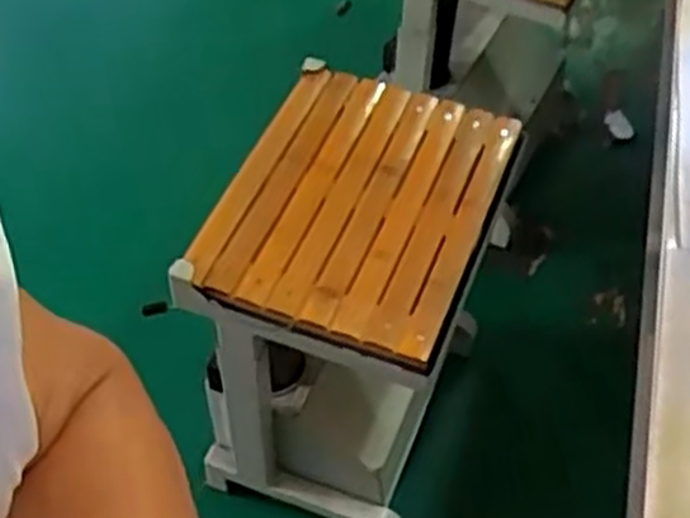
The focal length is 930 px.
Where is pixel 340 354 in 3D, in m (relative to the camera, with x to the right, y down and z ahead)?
(-0.004, 0.099, 0.952)

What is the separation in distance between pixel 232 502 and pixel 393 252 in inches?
19.77

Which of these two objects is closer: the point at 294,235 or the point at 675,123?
the point at 675,123

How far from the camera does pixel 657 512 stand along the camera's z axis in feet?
1.743

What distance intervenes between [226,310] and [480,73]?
917 mm

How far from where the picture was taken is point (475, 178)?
1060 millimetres

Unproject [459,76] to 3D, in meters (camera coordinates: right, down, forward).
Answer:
(0.195, -0.306, 1.592)

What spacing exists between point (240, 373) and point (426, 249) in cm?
31.4

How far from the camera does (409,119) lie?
1117 millimetres

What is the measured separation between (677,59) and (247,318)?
470 mm

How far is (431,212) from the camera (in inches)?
40.43

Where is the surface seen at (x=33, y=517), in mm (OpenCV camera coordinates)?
(-123, 103, 366)

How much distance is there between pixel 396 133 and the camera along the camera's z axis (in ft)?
3.612

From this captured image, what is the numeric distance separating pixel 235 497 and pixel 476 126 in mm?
605

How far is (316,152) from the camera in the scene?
108.6 cm

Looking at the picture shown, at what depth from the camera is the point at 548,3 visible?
1.283 metres

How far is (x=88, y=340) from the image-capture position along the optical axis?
0.425 metres

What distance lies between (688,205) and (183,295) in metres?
0.516

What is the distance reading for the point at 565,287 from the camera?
5.262 feet
